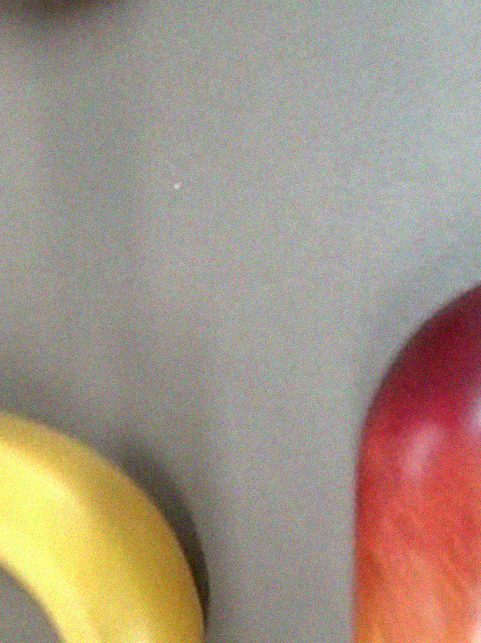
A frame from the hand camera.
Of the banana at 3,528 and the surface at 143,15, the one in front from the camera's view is the banana at 3,528.
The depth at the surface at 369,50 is 29 cm.
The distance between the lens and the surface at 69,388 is 30 cm.
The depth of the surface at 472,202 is 28 cm.
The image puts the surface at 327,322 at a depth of 28 cm.
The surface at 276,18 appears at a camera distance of 30 cm.
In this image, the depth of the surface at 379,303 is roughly 28 cm.
